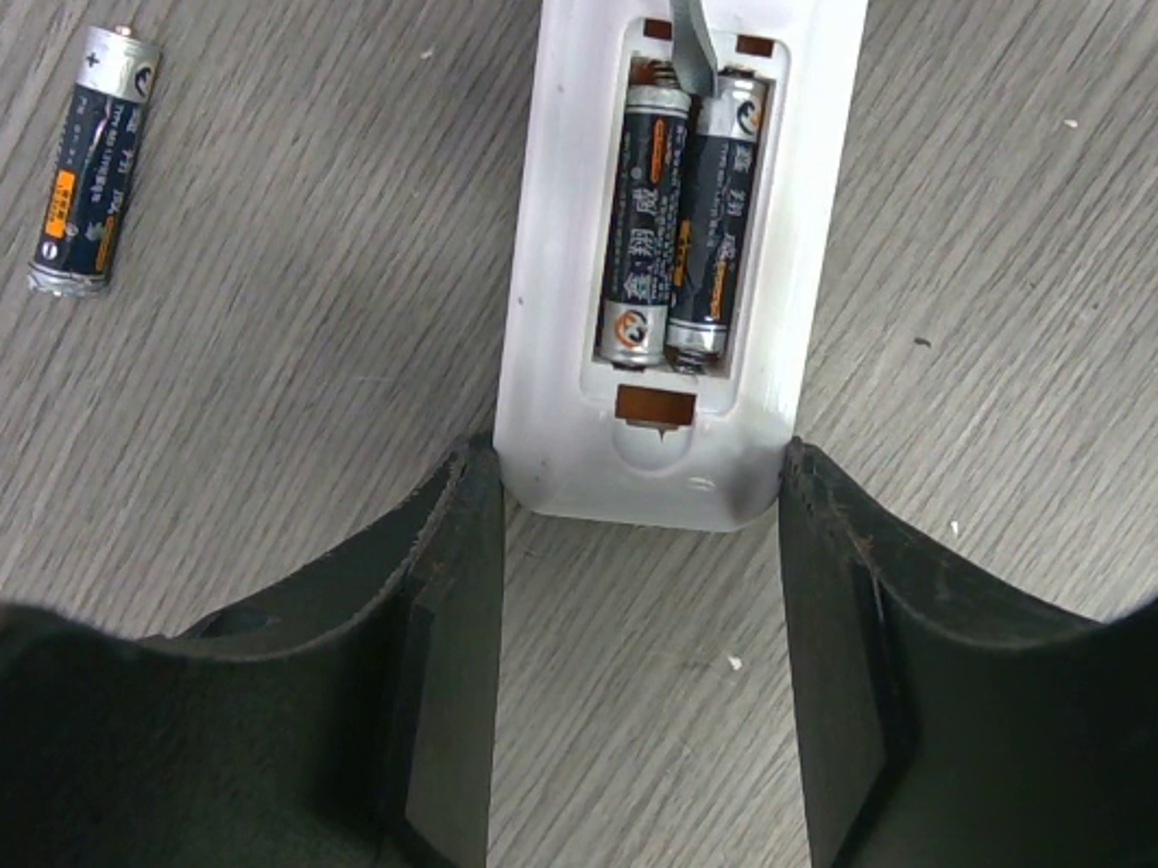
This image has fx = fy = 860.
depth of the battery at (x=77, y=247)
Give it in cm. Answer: Close to 13.1 cm.
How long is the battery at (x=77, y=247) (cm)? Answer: Around 4.2 cm long.
